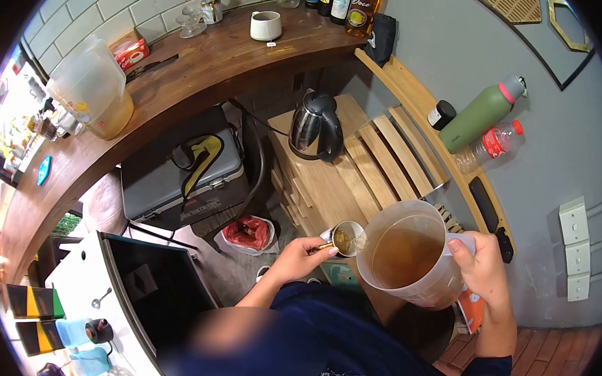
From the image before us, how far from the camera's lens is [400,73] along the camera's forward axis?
541 mm

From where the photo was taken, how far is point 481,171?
0.424m

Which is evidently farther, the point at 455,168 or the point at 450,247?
the point at 455,168

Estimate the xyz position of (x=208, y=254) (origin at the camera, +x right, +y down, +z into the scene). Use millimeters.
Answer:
(-653, 462, 1343)

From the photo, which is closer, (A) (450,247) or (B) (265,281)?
(A) (450,247)

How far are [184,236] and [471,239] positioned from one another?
1.588 meters

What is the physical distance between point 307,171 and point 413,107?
406 mm

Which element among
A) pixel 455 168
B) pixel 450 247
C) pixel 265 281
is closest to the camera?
pixel 450 247

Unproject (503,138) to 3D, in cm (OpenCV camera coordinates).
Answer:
(47.8, -12.7, 31.9)

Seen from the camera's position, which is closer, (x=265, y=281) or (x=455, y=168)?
(x=265, y=281)

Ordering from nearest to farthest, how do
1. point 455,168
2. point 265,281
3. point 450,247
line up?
point 450,247 → point 265,281 → point 455,168

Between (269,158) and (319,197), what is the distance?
597 mm

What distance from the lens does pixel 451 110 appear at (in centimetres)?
42.8

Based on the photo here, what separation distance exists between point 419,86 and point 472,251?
1.741 feet

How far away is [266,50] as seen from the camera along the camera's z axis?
488mm

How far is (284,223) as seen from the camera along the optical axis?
1458 mm

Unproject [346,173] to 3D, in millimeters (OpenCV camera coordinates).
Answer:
(158, -50, 727)

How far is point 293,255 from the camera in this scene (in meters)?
0.368

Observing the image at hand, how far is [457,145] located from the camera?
41.8 centimetres

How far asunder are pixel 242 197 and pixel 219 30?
2.489 ft

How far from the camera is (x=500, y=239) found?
0.375 metres

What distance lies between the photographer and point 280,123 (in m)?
0.783

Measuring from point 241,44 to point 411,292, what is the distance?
2.267ft
